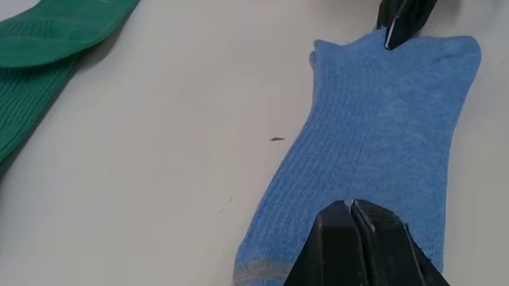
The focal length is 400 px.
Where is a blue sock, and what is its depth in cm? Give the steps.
Pixel: (373, 139)
Edges: (278, 170), (445, 201)
Span in the image = sqrt((445 - 278)**2 + (201 - 170)**2) = 170 px
Actual span ~ 7.9 cm
Distance = focal length * actual span / span in the image = 400 * 7.9 / 170 = 18.6 cm
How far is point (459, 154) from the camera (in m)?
0.206
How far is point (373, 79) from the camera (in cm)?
24.0
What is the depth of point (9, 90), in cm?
23.2
